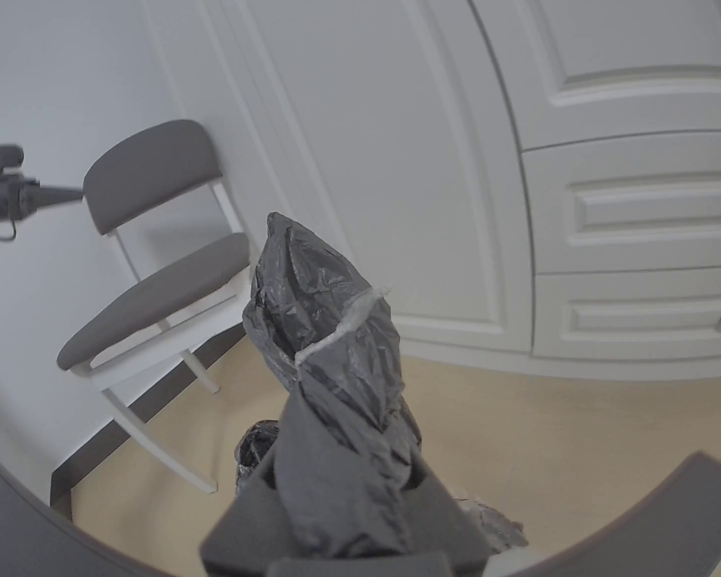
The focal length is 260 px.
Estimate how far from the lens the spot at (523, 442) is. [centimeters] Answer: Roughly 38.9 centimeters.
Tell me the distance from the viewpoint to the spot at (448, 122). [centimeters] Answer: Roughly 29.2 centimeters.
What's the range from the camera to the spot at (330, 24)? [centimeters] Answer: Around 26.2 centimeters.
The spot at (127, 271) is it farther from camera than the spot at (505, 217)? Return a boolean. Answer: true
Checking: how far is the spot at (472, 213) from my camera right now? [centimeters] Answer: It's 35.5 centimeters away.
